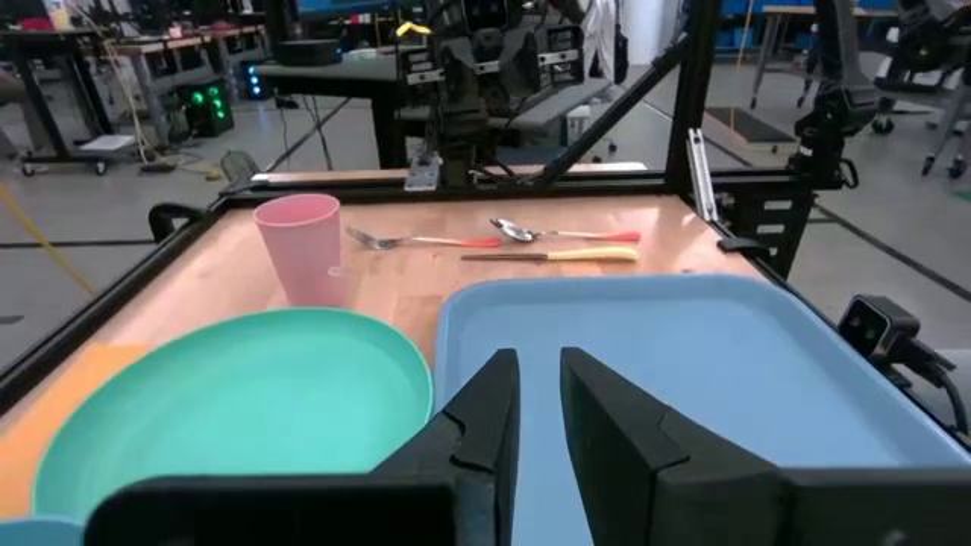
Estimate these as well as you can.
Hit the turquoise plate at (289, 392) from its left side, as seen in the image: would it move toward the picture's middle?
yes

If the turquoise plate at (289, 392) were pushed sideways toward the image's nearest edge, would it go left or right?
left

